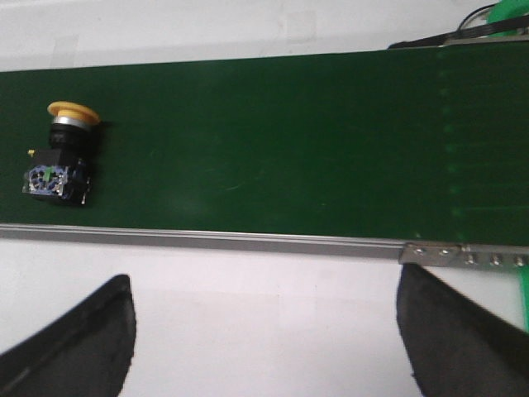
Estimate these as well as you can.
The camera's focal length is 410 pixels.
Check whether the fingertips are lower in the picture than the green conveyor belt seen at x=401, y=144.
Yes.

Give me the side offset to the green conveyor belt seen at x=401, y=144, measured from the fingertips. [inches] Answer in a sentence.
It comes to 3.7 inches to the right.

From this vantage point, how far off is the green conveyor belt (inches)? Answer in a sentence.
The camera is 11.4 inches from the green conveyor belt.

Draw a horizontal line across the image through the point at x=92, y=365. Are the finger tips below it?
No.

